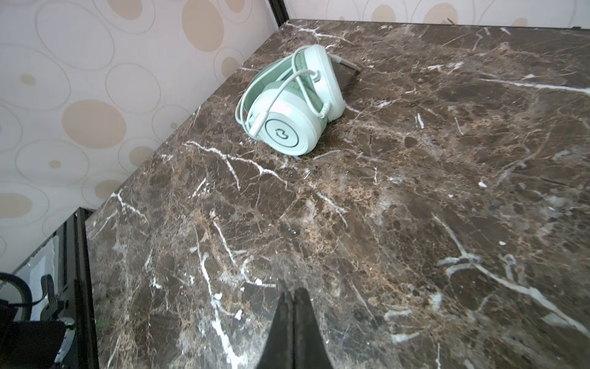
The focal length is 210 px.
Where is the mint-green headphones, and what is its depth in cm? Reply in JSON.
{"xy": [292, 100], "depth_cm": 24.6}
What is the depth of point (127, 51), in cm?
45.0
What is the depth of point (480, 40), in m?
0.302
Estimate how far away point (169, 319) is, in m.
0.272
